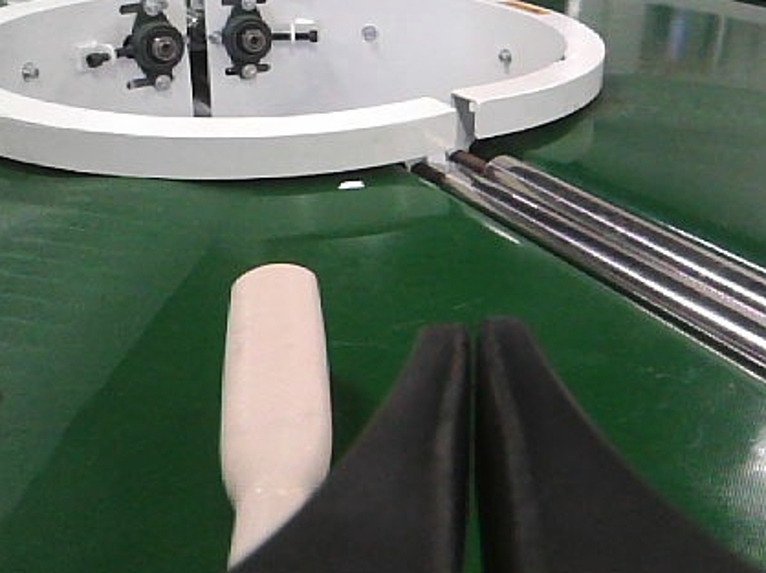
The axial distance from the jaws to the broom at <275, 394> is 171 millimeters.
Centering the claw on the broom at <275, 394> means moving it 67 millimeters left and 125 millimeters down.
